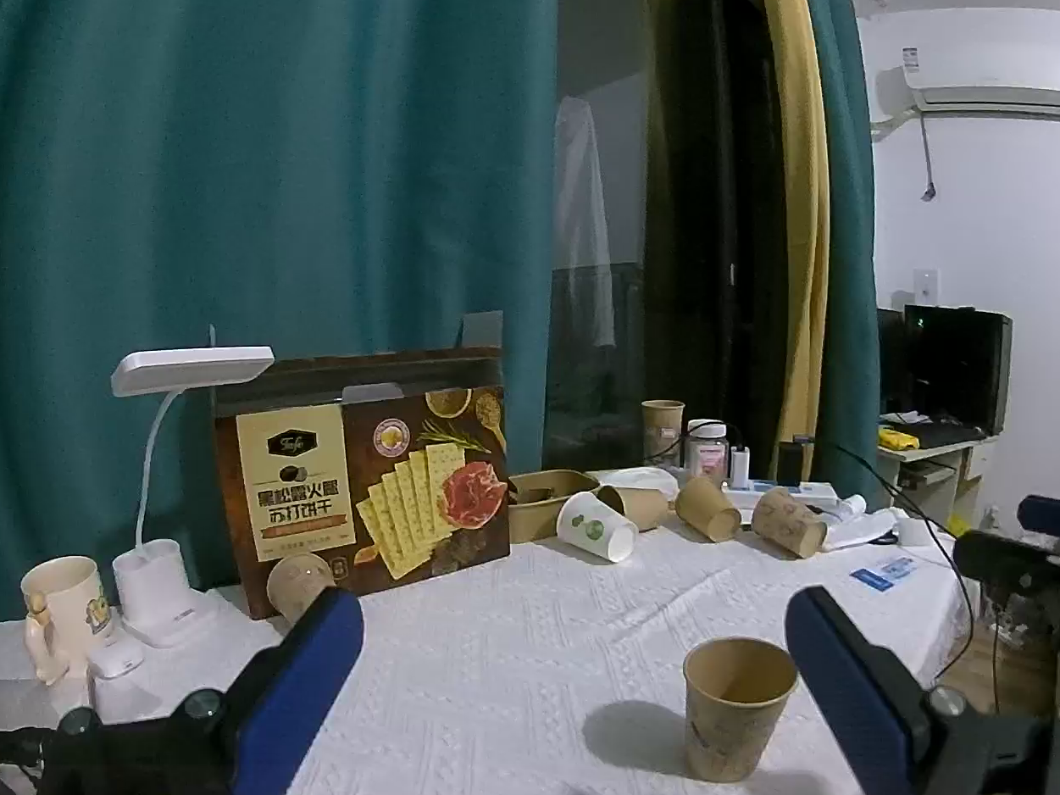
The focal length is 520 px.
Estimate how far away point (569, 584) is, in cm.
58.0
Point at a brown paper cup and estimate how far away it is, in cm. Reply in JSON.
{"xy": [740, 680], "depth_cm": 32.5}
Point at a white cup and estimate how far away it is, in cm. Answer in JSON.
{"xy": [589, 523], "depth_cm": 63.4}
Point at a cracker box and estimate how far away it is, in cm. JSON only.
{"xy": [373, 465], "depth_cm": 52.2}
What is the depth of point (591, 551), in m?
0.637
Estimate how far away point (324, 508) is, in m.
0.493
